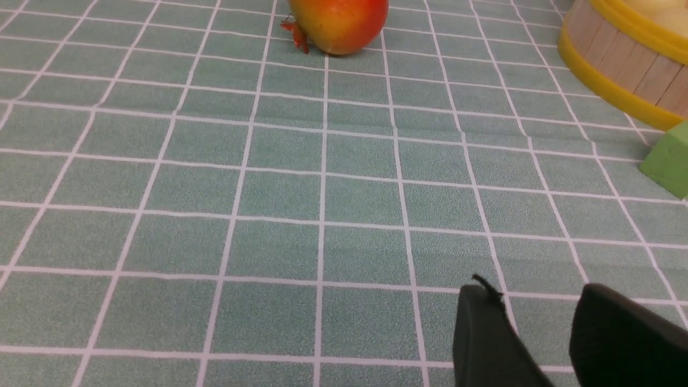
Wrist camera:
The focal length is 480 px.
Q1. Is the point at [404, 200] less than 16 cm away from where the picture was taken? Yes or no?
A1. No.

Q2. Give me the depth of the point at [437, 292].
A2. About 24.5 cm.

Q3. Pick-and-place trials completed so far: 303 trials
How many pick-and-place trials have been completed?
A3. 303 trials

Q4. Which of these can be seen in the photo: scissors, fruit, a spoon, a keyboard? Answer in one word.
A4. Fruit

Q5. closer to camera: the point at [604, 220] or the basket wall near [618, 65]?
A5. The point at [604, 220].

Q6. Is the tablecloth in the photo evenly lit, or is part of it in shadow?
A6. Part of it is in shadow, towards the lower right.

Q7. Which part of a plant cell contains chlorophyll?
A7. The chloroplasts

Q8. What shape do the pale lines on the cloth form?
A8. Four-sided grid cells

